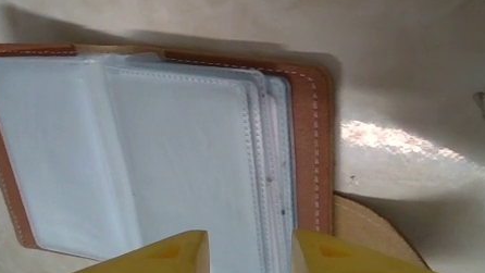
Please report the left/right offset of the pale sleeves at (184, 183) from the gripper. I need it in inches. 0.9 inches left
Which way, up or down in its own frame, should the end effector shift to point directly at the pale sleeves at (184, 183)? down
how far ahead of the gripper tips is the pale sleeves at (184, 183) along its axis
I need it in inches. 2.1 inches
